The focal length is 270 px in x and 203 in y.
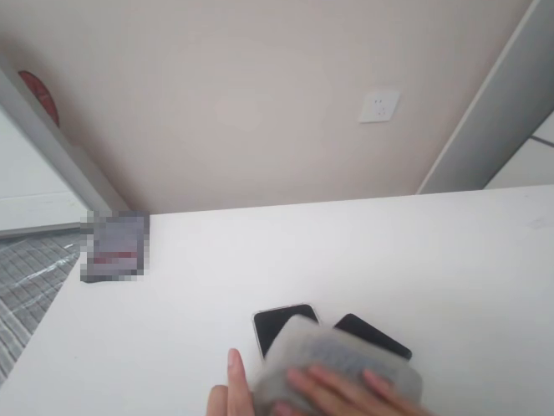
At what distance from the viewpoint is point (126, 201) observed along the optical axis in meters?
0.745

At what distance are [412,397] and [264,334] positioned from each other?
0.143 m

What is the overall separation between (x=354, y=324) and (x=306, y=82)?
0.720m

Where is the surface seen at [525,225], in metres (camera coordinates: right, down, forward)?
(0.371, 0.038, 0.414)

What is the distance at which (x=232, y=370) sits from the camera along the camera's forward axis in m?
0.181

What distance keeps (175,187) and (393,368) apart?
0.726m

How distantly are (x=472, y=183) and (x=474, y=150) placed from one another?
0.119 meters

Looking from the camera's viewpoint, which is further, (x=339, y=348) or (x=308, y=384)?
(x=339, y=348)

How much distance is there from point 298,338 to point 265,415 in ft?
0.273

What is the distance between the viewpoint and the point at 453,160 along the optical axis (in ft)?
2.716

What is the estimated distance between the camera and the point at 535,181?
1.127 metres

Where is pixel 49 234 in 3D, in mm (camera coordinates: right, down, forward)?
(-591, 92, 654)

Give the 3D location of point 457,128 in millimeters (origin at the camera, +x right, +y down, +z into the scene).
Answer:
(501, -286, 806)

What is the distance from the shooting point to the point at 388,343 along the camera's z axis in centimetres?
24.4

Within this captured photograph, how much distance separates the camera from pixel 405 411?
0.613ft

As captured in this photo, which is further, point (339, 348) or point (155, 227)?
point (155, 227)

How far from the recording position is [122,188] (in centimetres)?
73.3

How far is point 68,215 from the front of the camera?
23.89 inches

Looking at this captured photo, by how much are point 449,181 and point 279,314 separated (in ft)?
2.666

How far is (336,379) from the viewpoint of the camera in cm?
20.8

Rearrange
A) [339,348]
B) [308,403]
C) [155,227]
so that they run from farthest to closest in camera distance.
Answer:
1. [155,227]
2. [339,348]
3. [308,403]

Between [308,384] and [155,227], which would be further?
[155,227]

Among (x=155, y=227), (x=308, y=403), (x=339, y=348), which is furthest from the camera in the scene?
(x=155, y=227)
